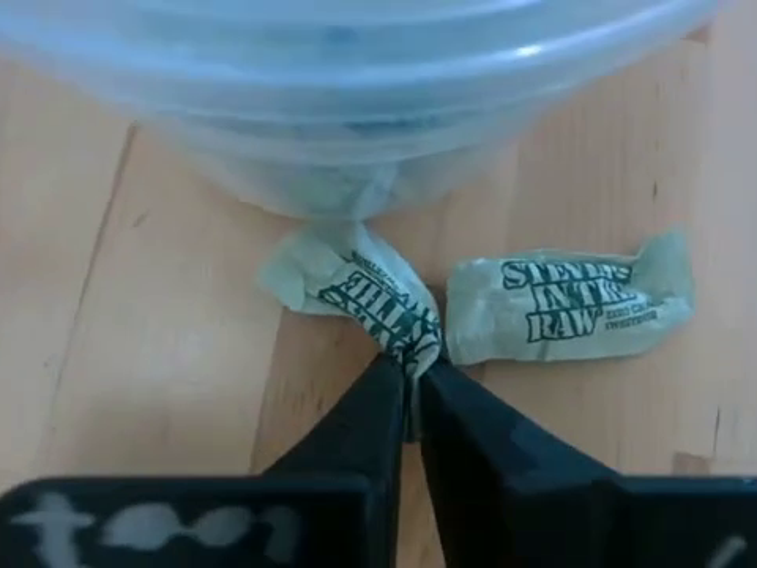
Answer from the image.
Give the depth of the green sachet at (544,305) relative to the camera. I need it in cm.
Approx. 10.2 cm.

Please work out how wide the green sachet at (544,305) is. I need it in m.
Approx. 0.023 m.

